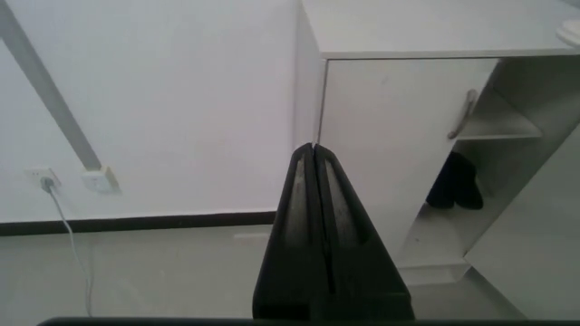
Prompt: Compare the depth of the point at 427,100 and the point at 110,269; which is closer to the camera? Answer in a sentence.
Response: That would be the point at 427,100.

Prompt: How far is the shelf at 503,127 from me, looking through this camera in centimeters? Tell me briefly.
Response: 60.6 centimeters, roughly.

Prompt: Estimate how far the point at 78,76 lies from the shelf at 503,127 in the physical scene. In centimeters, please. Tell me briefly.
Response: Around 90.9 centimeters.

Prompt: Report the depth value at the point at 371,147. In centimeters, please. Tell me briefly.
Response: Estimated at 47.9 centimeters.

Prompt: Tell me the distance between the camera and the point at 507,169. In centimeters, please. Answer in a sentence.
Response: I'd say 70.7 centimeters.

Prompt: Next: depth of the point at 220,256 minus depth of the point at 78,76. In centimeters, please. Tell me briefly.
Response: Around 34.4 centimeters, I think.

